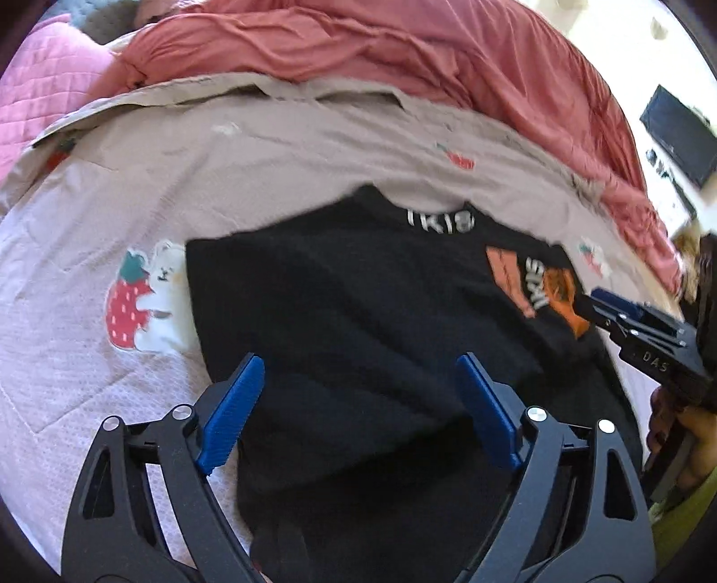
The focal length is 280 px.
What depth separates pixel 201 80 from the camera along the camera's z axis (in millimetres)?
262

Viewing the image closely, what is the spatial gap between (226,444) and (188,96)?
41.0cm

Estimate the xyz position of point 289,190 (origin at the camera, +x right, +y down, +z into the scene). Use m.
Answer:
(-0.061, -0.086, 0.231)

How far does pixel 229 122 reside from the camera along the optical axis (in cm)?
27.0

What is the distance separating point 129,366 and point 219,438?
0.357 ft

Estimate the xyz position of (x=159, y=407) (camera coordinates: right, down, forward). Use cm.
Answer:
(-11.0, 6.7, 11.4)

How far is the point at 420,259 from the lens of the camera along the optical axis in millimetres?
198

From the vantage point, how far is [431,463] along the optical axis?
12.6cm

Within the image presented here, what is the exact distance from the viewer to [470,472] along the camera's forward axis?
0.414 ft

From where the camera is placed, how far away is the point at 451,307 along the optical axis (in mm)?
177

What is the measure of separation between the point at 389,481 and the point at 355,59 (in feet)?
1.824

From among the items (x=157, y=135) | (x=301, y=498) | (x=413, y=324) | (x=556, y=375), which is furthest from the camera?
(x=157, y=135)

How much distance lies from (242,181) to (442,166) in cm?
24.3

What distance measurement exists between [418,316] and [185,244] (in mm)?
157

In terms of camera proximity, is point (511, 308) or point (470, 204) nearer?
point (511, 308)

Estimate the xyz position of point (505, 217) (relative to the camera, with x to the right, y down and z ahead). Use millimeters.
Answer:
(193, -90, 316)

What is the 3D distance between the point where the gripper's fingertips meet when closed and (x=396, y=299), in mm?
49

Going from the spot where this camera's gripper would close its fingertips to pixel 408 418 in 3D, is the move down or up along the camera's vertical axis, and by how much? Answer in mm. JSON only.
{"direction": "down", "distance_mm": 28}

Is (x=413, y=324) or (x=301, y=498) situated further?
(x=413, y=324)

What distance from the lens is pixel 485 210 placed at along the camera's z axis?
30.7cm

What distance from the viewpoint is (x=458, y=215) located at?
0.258m

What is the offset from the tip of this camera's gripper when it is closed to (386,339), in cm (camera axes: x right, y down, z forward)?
(1.5, -0.7, 1.3)

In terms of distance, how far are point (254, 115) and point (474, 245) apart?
1.015 feet

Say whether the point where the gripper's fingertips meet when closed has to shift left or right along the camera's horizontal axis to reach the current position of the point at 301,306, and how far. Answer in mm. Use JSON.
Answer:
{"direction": "left", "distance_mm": 31}

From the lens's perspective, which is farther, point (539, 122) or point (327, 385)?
point (539, 122)

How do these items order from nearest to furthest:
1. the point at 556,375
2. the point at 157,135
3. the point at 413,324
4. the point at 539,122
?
the point at 413,324 < the point at 556,375 < the point at 157,135 < the point at 539,122

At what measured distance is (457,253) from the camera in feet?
0.734
